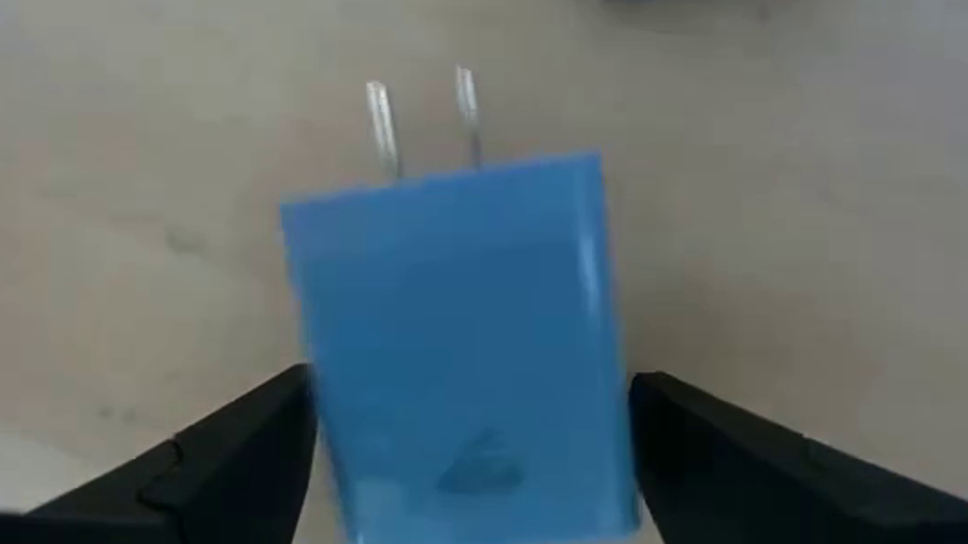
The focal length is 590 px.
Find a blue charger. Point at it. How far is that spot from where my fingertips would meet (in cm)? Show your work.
Where the fingertips would meet: at (478, 388), depth ≈ 10.9 cm
Blue charger: at (461, 358), depth ≈ 8.9 cm
Ahead = object depth - fingertip depth = 8.9 - 10.9 = -2.0 cm
Right of the fingertips ≈ -0.5 cm
Down from the fingertips ≈ -0.8 cm
Distance = sqrt(ahead^2 + right^2 + down^2) = sqrt((-2.0)^2 + (-0.5)^2 + (-0.8)^2) = 2.2 cm
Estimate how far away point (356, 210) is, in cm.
8.7
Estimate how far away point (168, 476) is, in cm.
6.4
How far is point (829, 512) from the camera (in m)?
0.059
